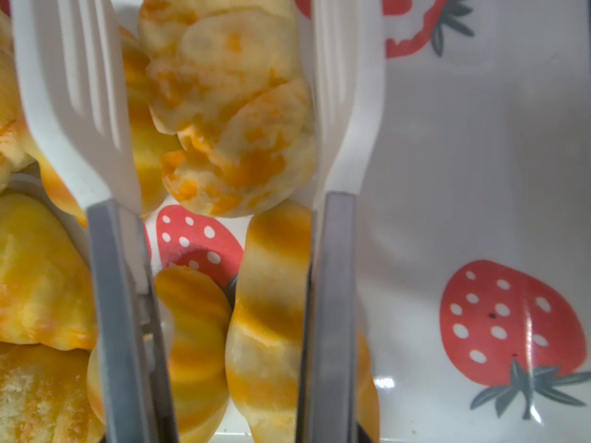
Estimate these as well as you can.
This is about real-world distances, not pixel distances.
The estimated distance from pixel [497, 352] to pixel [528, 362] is 1.1 centimeters.
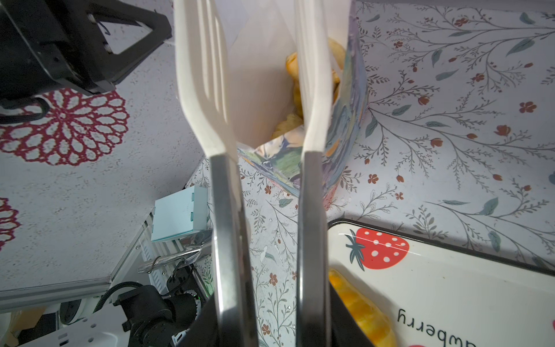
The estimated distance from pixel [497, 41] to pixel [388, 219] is 31.1 centimeters.
